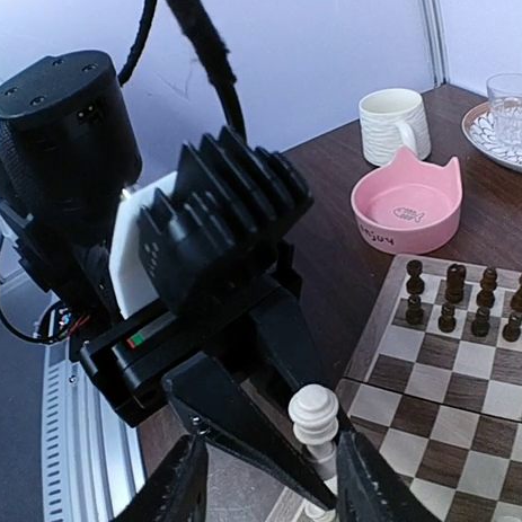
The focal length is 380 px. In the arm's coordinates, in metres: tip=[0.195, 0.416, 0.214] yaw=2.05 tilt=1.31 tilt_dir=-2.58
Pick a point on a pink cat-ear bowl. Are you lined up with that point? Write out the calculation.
Pink cat-ear bowl: at (407, 201)
Where the gripper would land if it went straight down: (309, 491)
Gap right in the picture: about 0.122 m
Gap up in the picture: about 0.338 m
Picture right, in the arm's axes = (cos(yaw), sin(yaw)) = (cos(2.05), sin(2.05)) = (-0.461, 0.887)
Picture up, in the arm's axes = (-sin(yaw), cos(yaw)) = (-0.887, -0.461)
Move = gap right * picture right + gap up * picture up = 0.122 * (-0.461, 0.887) + 0.338 * (-0.887, -0.461) = (-0.356, -0.048) m
Target = tip + move = (0.195, 0.416) + (-0.356, -0.048) = (-0.161, 0.368) m
Length of the move = sqrt((-0.356)^2 + (-0.048)^2) = 0.359 m
Lined up (within 0.02 m)? 0.359 >= 0.02, so no
